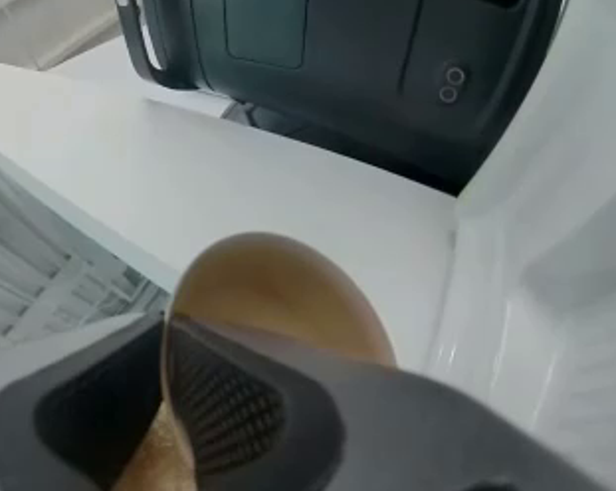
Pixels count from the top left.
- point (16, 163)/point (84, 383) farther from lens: Point (16, 163)
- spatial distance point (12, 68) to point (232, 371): 0.978 m
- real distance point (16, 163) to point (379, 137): 0.600 m
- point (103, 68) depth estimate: 1.911 m
